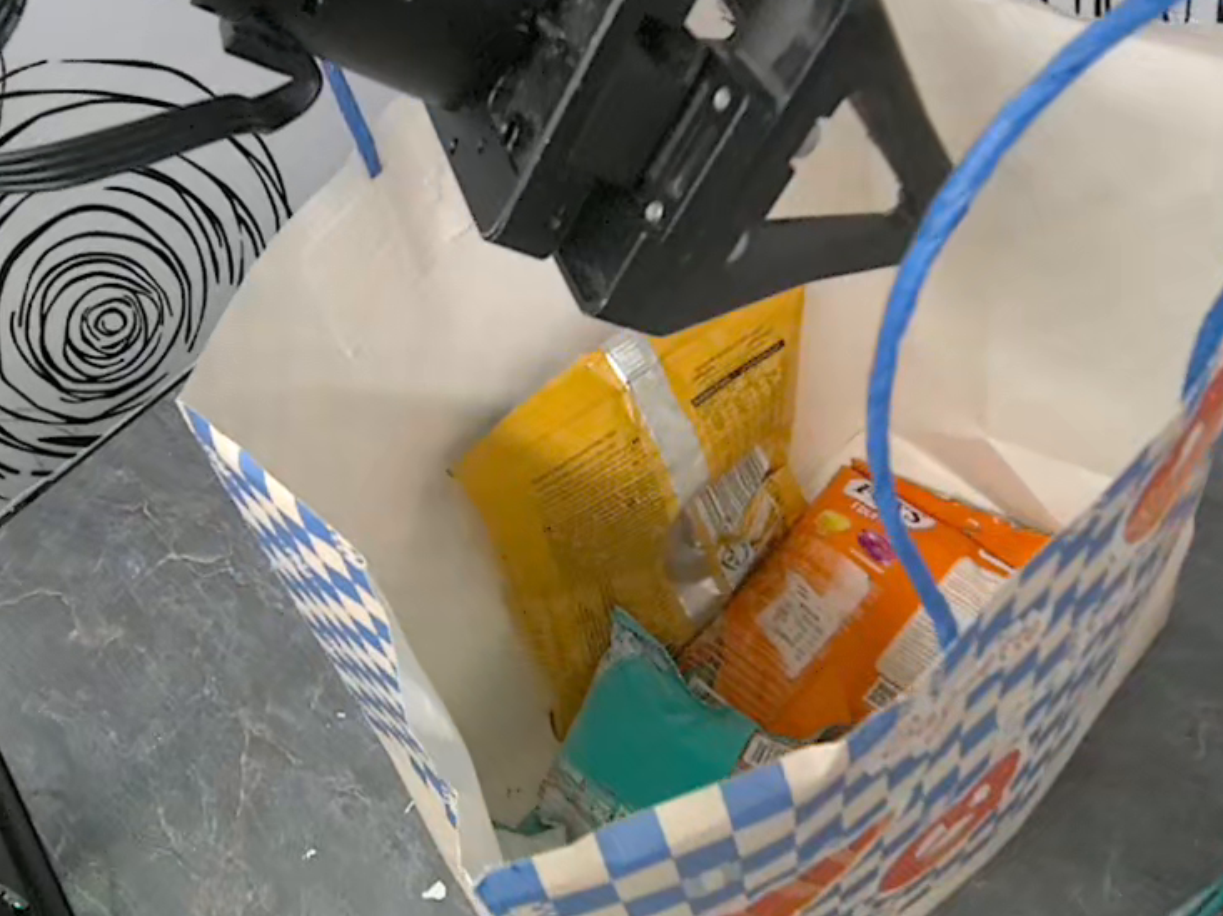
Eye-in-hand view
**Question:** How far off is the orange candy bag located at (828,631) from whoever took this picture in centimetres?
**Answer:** Roughly 47.0 centimetres

